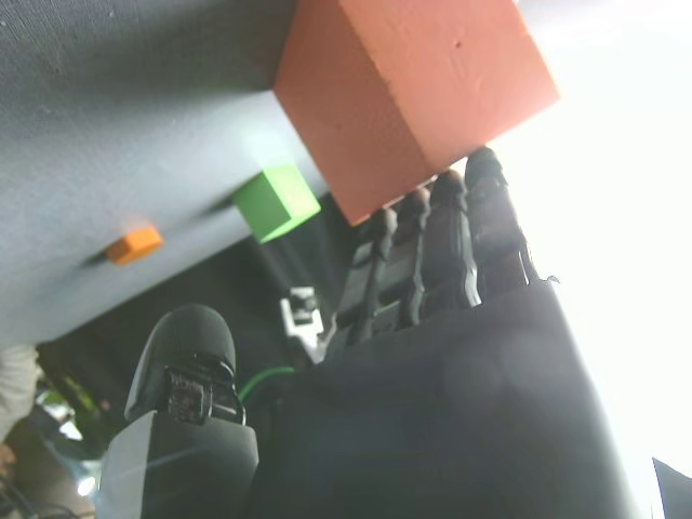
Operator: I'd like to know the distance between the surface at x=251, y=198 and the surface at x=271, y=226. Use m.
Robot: Approximately 0.038 m.
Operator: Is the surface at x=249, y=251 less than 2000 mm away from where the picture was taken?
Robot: Yep.
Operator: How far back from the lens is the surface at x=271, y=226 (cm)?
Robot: Roughly 41.1 cm.
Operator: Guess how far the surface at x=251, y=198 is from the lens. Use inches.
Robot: 15.9 in from the camera.
